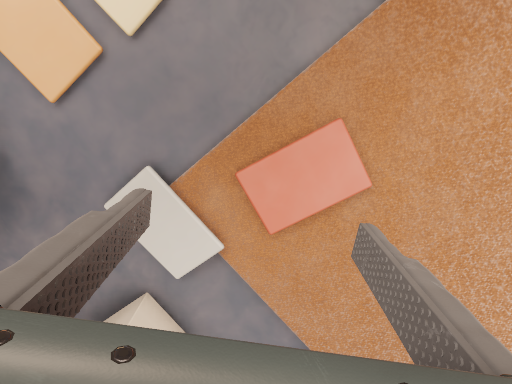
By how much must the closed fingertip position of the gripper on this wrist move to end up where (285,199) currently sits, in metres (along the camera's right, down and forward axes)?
(0.037, -0.011, 0.195)

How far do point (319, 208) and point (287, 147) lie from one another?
85 millimetres

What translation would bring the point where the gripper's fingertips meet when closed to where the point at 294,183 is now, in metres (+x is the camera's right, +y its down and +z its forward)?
(0.047, -0.030, 0.188)

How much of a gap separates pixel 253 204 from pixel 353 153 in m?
0.132

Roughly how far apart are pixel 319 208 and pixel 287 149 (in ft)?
0.272

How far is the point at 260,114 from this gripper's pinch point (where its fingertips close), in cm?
20.5

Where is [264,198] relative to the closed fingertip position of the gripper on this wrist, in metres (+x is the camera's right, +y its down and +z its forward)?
(0.011, -0.012, 0.195)

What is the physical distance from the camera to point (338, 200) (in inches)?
15.76

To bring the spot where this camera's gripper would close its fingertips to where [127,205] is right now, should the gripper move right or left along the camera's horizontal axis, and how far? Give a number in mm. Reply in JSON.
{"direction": "left", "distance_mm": 65}

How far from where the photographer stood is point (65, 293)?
11.1cm

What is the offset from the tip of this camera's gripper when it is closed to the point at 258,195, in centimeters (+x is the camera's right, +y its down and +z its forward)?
(0.4, -1.6, 19.4)

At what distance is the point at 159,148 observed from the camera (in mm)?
409

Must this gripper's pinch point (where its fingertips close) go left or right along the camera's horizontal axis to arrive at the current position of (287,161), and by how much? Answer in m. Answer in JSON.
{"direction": "right", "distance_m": 0.038}

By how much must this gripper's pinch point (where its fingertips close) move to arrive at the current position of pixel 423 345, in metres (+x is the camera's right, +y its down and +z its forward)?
(0.063, 0.036, -0.085)

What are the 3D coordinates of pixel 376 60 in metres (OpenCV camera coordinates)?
(0.130, -0.142, 0.359)

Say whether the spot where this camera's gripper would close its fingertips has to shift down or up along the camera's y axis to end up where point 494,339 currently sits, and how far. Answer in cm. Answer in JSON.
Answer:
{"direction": "down", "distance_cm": 2.8}

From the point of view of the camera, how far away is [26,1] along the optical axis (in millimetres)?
357

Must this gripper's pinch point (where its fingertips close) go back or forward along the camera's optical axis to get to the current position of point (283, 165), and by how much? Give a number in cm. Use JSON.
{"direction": "forward", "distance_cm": 18.2}

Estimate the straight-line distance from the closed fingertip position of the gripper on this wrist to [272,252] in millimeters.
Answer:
234
